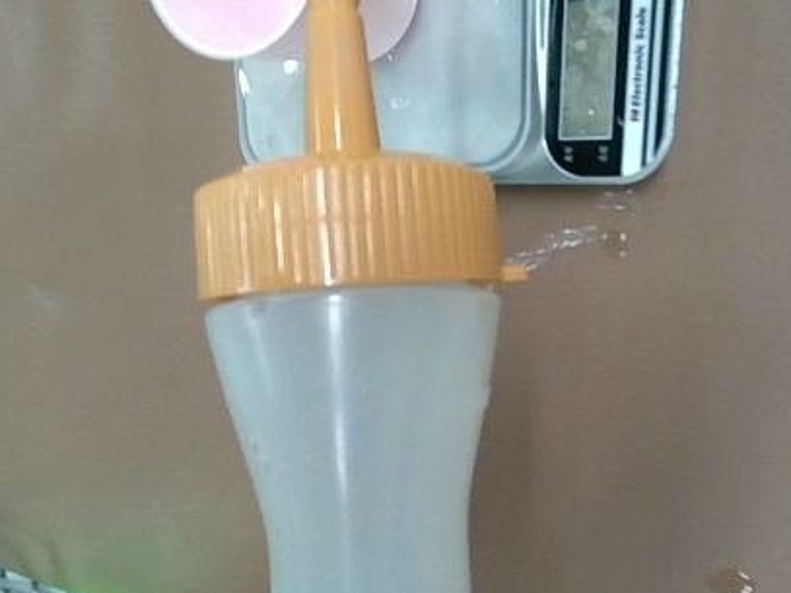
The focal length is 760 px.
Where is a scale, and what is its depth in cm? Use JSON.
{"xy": [531, 72], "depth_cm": 30.3}
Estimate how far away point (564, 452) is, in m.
0.365
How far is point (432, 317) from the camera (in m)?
0.102
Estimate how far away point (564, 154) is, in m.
0.310
